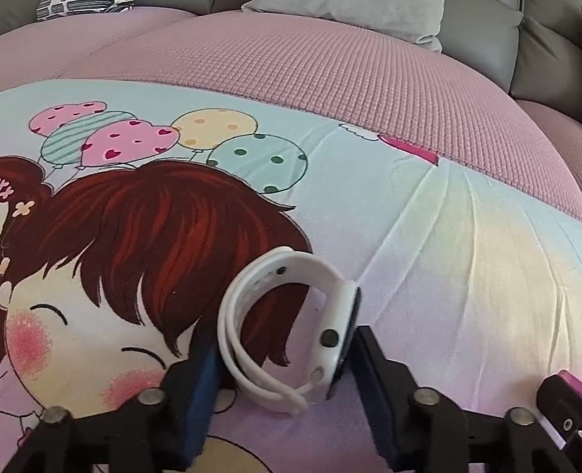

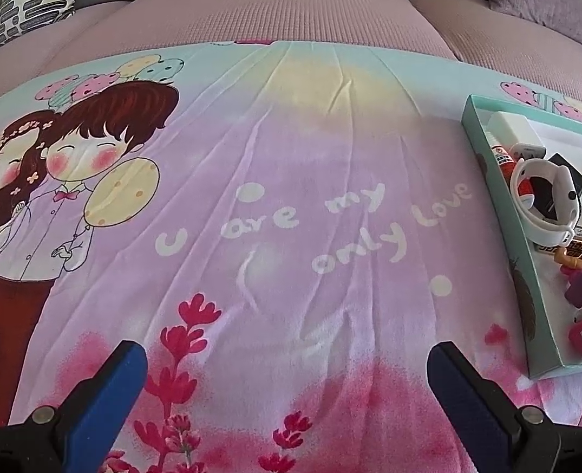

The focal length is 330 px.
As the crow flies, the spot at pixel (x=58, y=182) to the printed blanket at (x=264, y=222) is 19 centimetres.
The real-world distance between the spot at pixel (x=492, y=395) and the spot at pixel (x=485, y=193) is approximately 19 centimetres.
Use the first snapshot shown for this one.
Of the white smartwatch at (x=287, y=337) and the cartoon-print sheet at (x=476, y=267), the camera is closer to the white smartwatch.
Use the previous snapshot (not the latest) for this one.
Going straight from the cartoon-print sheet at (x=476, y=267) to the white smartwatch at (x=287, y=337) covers 11 centimetres.
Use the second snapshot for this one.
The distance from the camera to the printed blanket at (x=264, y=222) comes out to 21 centimetres.
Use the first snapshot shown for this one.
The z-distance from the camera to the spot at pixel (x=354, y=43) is 44 centimetres.
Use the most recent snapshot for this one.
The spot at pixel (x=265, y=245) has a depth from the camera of 20 centimetres.
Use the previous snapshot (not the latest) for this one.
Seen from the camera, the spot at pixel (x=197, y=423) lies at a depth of 8 centimetres.
